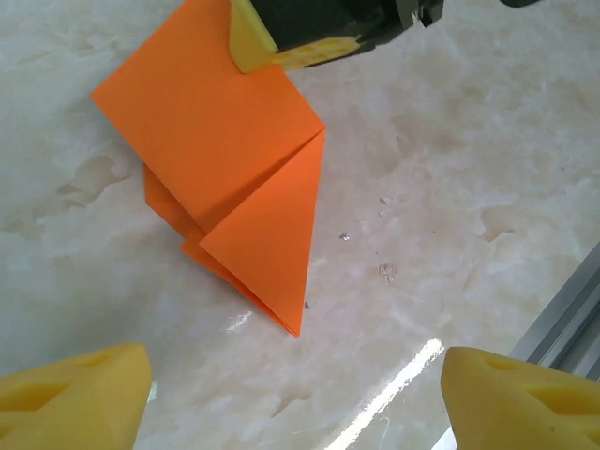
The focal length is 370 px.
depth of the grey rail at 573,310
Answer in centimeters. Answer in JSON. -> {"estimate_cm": 29.5}
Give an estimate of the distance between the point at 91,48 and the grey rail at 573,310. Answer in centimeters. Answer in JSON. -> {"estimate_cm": 42.8}
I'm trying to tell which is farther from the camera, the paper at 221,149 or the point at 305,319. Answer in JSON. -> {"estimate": "point at 305,319"}
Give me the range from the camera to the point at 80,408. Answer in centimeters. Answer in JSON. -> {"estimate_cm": 6.5}
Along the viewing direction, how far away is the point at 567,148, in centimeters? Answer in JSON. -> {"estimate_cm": 34.8}
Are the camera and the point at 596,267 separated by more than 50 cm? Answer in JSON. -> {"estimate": false}
